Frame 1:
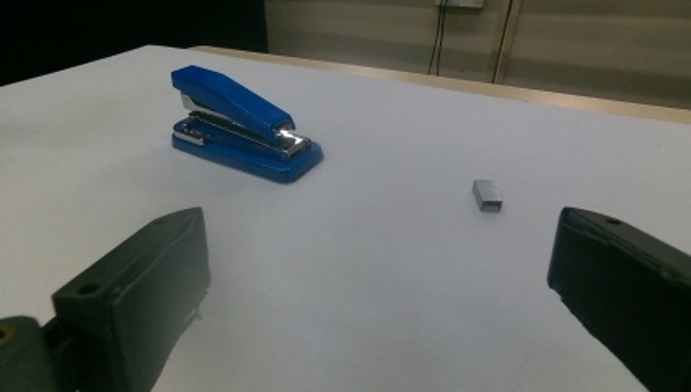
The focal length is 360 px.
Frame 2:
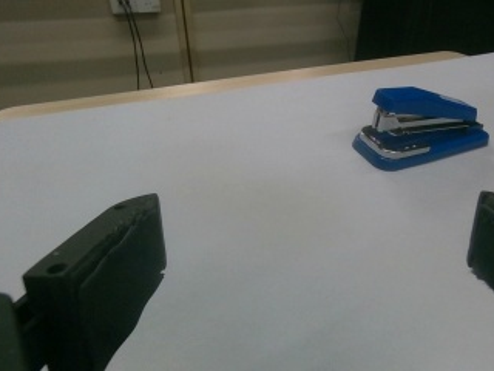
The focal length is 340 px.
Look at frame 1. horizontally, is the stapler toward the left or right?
left
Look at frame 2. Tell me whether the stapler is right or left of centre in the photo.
right
